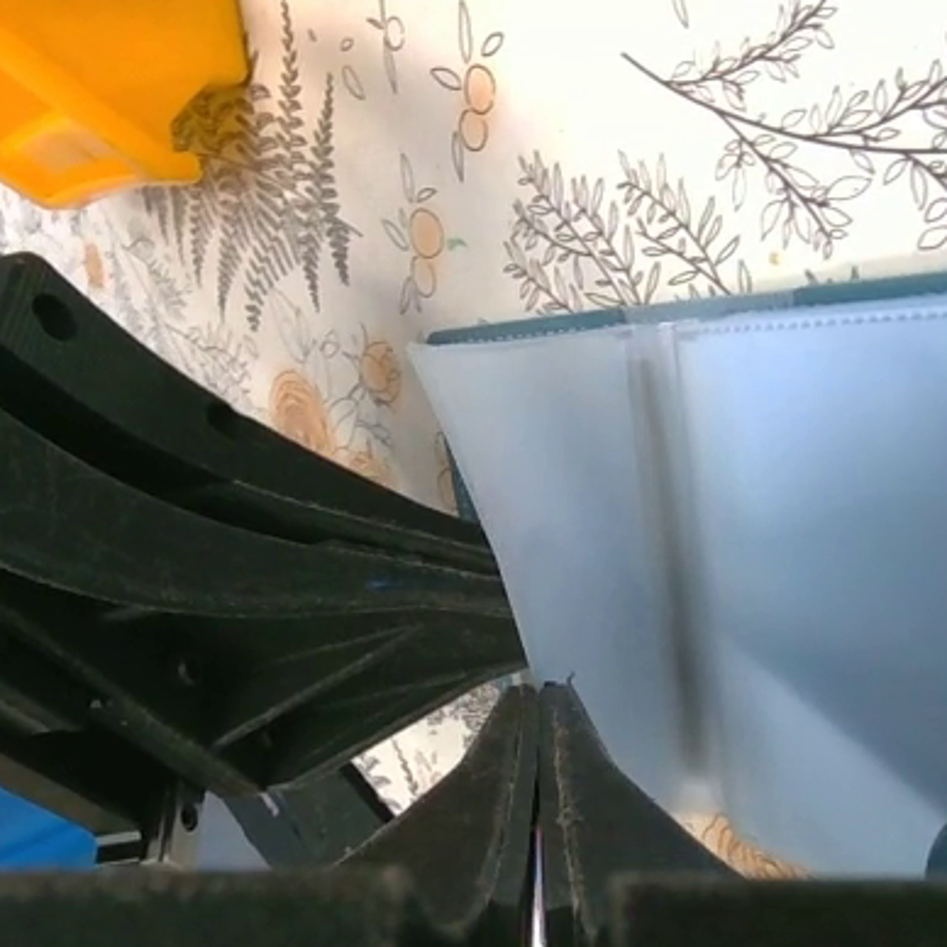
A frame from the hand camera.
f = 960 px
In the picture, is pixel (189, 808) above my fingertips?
no
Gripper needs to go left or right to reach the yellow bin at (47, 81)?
left
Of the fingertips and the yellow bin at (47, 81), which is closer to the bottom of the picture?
the fingertips
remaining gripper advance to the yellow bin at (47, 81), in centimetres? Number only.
14.6
